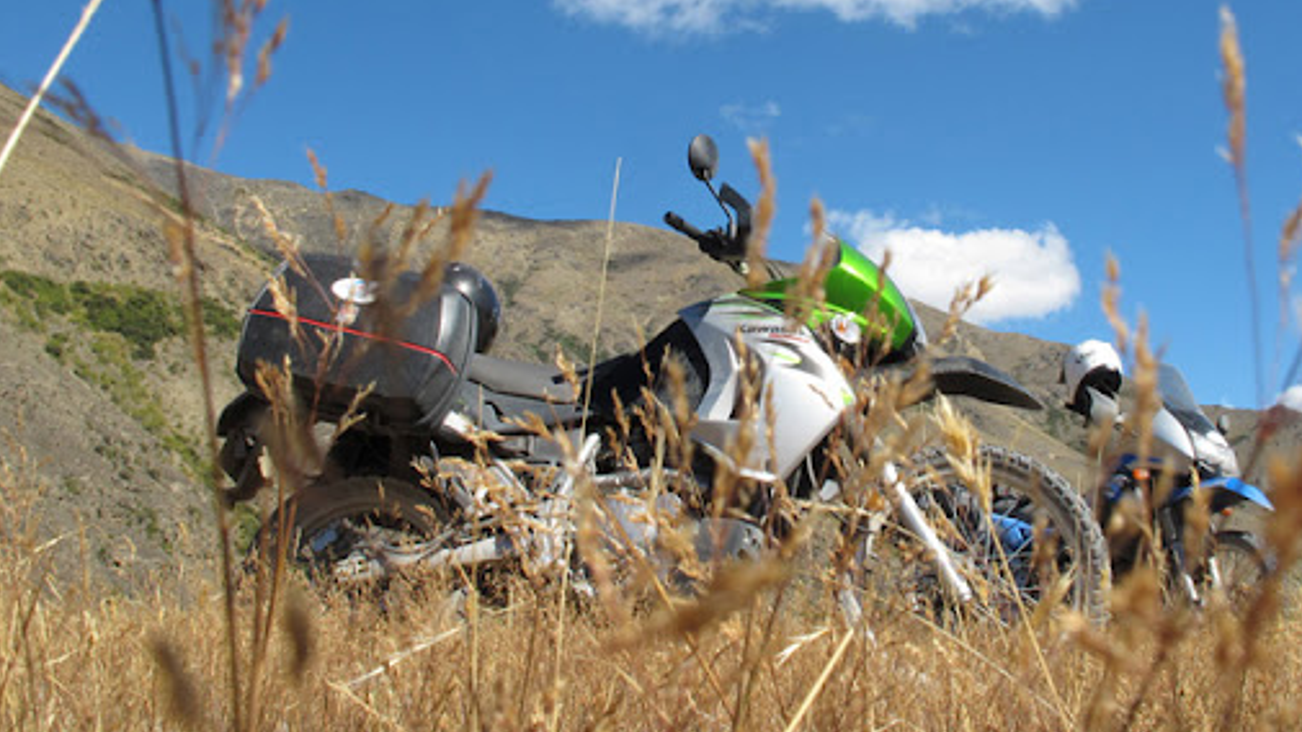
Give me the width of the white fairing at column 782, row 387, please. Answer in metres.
Approximately 0.401m
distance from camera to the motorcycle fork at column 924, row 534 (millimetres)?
Approximately 3287mm
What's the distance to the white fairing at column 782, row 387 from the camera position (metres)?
Approximately 3.734m
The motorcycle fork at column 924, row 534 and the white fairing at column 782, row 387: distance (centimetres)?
Approximately 63.9cm
